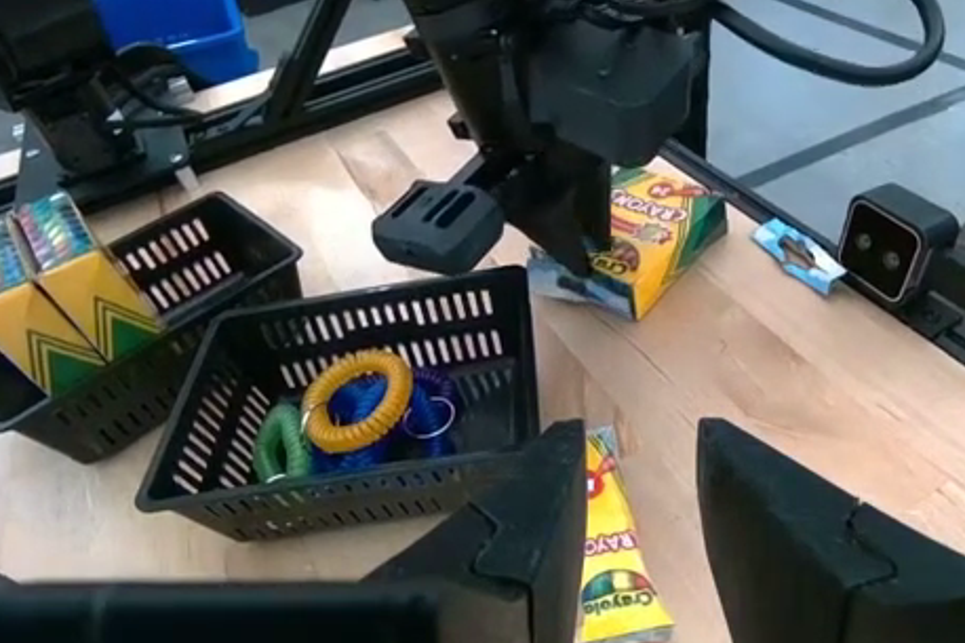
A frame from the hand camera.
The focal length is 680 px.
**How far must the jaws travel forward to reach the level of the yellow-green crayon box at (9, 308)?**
The forward distance from the fingertips along the gripper's axis to the yellow-green crayon box at (9, 308) is 7.5 inches.

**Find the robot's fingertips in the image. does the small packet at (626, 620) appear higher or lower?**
In the image, the small packet at (626, 620) appears lower than the robot's fingertips.

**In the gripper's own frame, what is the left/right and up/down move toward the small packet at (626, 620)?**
The alignment correction needed for the small packet at (626, 620) in the gripper frame is 0.2 inches to the right and 4.6 inches down.

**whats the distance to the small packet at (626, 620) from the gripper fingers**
The gap between the jaw tips and the small packet at (626, 620) is about 5.8 inches.

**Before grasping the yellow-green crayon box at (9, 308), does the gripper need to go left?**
Yes

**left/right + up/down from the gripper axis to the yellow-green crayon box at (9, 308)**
In the tool frame, pointing the fingers straight at the yellow-green crayon box at (9, 308) calls for a shift of 10.5 inches to the left and 1.4 inches down.

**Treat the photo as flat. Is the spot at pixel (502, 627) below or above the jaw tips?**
In the photo, the spot at pixel (502, 627) is below the jaw tips.

